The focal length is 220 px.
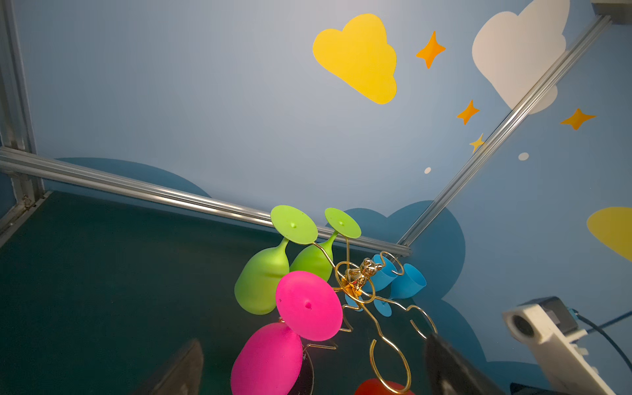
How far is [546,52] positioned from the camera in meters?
0.638

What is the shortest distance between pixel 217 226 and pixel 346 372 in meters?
0.502

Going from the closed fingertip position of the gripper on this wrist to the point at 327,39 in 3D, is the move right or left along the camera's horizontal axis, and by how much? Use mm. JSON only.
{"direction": "right", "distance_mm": 34}

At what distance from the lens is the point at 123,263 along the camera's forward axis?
0.467 metres

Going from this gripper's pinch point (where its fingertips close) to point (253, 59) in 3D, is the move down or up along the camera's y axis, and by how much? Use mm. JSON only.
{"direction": "up", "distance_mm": 365}

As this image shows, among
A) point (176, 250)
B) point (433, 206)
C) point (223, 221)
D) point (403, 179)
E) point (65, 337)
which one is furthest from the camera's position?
point (433, 206)

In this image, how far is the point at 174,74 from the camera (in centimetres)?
44.8

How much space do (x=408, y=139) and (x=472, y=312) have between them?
59.6cm

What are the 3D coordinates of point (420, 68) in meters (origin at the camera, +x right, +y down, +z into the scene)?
(0.281, -0.363, 0.574)

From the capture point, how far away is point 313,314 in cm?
22.3

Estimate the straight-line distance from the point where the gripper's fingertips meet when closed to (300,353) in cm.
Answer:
19.1

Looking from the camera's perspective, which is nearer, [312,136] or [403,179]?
[312,136]

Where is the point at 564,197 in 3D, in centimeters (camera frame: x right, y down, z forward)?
(71.4, -5.9, 62.8)

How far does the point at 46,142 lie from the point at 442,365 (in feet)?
2.391

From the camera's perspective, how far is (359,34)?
0.491m

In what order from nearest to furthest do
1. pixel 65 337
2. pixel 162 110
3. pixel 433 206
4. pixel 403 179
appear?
1. pixel 65 337
2. pixel 162 110
3. pixel 403 179
4. pixel 433 206

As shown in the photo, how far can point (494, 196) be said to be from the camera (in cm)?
77.0

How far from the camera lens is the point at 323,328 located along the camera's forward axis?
21.5cm

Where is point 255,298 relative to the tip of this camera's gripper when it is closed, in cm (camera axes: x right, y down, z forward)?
(-8.7, 6.4, 25.3)

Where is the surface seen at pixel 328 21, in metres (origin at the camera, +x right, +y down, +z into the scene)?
(0.036, -0.383, 0.461)

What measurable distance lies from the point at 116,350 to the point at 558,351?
0.582 m

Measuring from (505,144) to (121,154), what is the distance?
3.724 ft

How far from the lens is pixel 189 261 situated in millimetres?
540

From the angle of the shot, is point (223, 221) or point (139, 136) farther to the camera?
point (223, 221)

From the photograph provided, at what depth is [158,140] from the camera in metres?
0.512

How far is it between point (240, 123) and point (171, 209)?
0.291 meters

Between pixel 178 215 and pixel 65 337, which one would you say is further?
pixel 178 215
